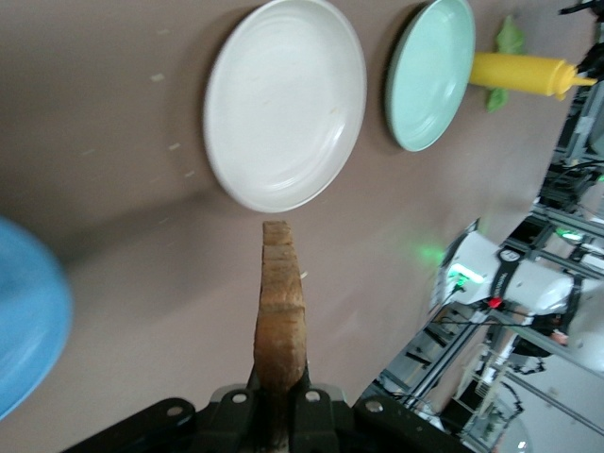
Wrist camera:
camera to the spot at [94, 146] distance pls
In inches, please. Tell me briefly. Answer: The range from the camera to the spot at [94, 146] is 10.5 in.
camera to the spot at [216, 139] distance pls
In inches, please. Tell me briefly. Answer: The range from the camera to the spot at [216, 139] is 12.5 in.
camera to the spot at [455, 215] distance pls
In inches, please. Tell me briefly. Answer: The range from the camera to the spot at [455, 215] is 33.9 in.
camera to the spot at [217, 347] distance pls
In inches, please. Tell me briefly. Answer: The range from the camera to the spot at [217, 347] is 17.7 in.
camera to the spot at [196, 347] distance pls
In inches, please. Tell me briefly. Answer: The range from the camera to the spot at [196, 347] is 16.7 in.
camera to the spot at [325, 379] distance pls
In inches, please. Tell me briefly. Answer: The range from the camera to the spot at [325, 379] is 27.9 in.
